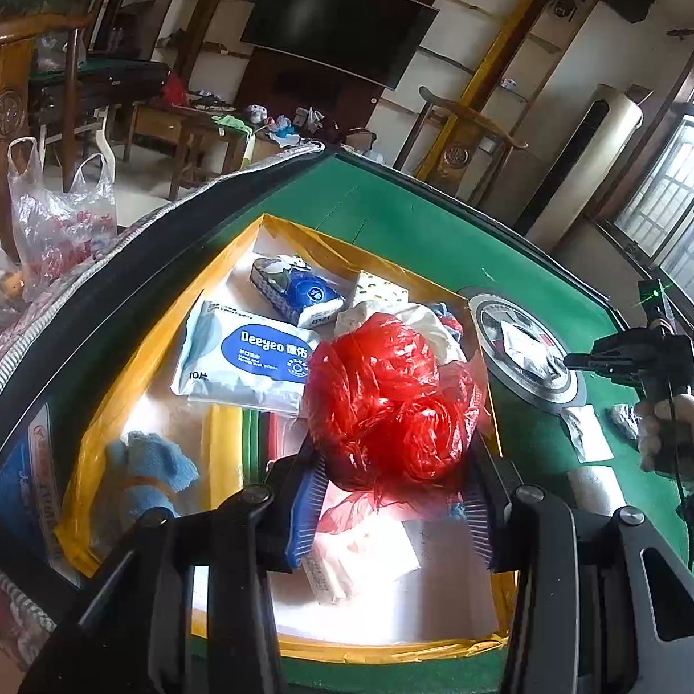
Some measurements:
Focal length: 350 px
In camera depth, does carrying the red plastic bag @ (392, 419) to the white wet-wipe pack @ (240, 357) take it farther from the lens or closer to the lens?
farther
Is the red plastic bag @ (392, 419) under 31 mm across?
no
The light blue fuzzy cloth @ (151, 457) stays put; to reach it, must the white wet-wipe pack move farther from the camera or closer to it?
closer
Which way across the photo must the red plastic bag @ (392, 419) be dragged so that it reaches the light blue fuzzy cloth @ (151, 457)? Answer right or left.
left
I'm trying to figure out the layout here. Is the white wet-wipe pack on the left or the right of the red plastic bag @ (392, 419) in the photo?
left
